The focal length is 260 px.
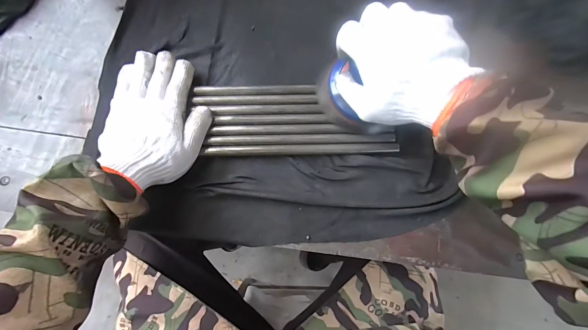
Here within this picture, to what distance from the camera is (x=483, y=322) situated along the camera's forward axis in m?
0.946

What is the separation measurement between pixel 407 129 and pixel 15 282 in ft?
1.352

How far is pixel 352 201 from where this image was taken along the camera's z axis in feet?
1.086

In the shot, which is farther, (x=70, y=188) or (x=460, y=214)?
(x=460, y=214)

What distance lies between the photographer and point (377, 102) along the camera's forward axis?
25.4 cm

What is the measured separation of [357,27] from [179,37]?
25.6 centimetres

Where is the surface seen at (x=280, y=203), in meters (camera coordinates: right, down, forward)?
(-0.018, 0.050, 0.333)

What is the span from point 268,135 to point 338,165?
0.330ft

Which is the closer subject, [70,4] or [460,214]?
[460,214]

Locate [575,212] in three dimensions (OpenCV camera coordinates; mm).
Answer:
(178, 30, 164)

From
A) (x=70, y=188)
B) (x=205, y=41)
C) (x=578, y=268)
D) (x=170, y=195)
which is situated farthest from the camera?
(x=205, y=41)

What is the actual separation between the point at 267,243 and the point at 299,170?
0.100m

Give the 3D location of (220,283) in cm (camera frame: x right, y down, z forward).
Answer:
(-13.4, 21.7, 47.5)

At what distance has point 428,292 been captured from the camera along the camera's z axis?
425 millimetres

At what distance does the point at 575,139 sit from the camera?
0.550ft

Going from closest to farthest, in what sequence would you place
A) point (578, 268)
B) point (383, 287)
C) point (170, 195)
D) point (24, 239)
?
point (578, 268)
point (24, 239)
point (170, 195)
point (383, 287)

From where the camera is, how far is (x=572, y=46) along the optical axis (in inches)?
15.04

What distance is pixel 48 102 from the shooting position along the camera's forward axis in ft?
1.148

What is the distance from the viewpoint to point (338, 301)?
41.5cm

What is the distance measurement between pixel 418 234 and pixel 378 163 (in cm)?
10.5

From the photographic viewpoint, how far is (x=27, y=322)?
19.0 cm

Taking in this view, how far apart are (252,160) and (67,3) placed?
0.362 m
